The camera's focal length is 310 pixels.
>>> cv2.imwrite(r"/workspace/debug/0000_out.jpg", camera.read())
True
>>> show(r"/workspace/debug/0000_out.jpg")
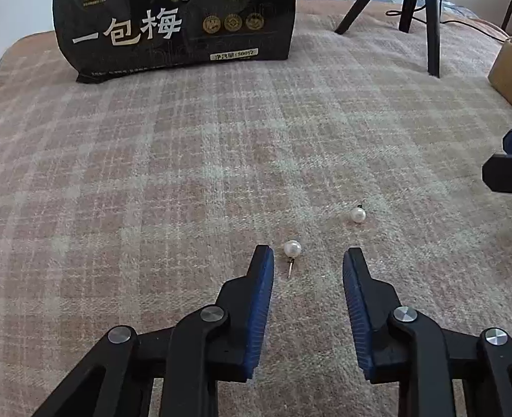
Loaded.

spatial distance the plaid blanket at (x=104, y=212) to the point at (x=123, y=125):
3 inches
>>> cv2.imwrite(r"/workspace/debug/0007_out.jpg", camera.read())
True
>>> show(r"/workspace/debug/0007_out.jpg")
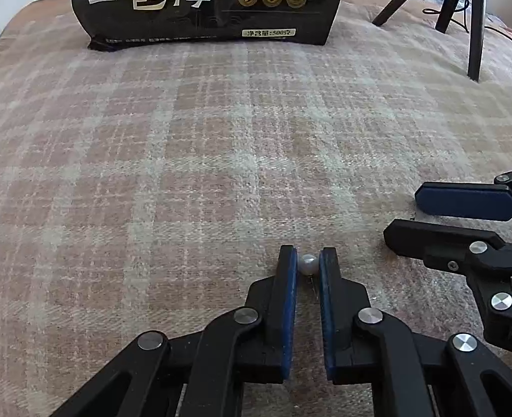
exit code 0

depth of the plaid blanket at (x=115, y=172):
6 inches
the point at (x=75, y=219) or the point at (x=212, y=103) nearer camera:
the point at (x=75, y=219)
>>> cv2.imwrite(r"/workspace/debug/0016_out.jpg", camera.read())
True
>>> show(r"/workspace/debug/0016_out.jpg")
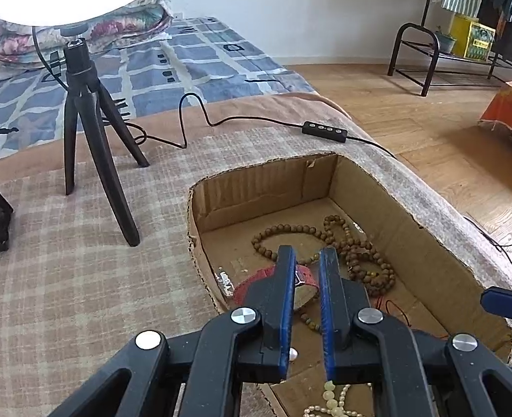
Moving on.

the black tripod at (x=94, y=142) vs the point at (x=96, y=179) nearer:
the black tripod at (x=94, y=142)
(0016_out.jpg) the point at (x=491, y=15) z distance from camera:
54 inches
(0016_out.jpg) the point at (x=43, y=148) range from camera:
16 inches
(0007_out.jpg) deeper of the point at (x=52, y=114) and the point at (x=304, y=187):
the point at (x=52, y=114)
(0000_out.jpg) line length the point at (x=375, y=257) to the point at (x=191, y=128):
6 inches
